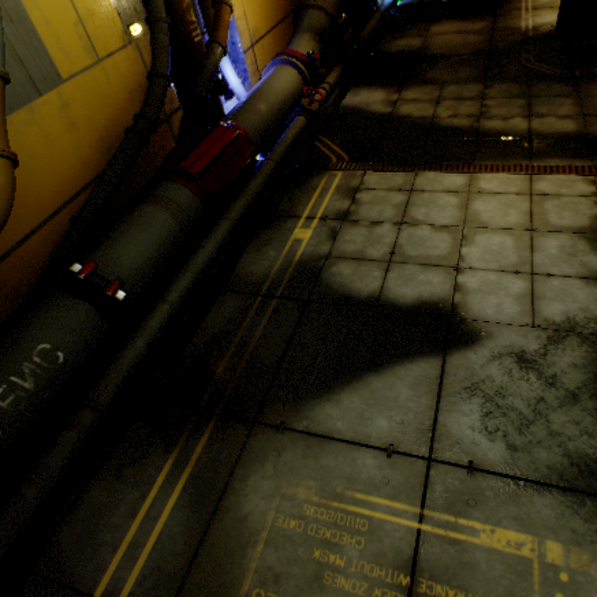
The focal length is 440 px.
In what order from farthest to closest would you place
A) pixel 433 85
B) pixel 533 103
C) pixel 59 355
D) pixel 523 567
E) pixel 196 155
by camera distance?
pixel 433 85 → pixel 533 103 → pixel 196 155 → pixel 59 355 → pixel 523 567

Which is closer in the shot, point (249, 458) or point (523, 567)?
point (523, 567)

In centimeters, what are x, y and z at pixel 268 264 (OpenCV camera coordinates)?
(-35, -41, 536)

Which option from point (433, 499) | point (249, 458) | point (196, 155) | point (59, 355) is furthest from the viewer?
point (196, 155)

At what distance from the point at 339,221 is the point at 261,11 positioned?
6080 mm

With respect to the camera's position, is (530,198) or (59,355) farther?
(530,198)

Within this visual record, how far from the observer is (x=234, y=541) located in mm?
3157

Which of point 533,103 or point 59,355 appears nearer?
point 59,355

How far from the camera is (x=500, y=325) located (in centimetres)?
404

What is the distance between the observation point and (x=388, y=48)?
10.3 m

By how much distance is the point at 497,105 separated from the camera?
724cm

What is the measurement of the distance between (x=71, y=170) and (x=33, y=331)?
2.31 m

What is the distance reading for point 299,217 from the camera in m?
5.94

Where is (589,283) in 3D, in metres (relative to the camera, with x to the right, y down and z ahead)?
(2.91, -0.15, 4.19)

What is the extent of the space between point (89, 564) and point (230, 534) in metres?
1.05

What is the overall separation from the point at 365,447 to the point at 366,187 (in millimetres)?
3895

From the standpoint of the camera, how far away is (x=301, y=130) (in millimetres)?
7384

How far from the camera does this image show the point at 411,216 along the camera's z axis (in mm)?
5503

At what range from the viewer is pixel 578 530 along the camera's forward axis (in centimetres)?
275

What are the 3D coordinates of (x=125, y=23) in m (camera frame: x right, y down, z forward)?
(-2.24, -3.58, 5.94)

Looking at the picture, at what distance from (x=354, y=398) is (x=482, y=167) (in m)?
4.05

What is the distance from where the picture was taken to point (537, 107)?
6.96m

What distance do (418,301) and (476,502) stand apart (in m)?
2.03
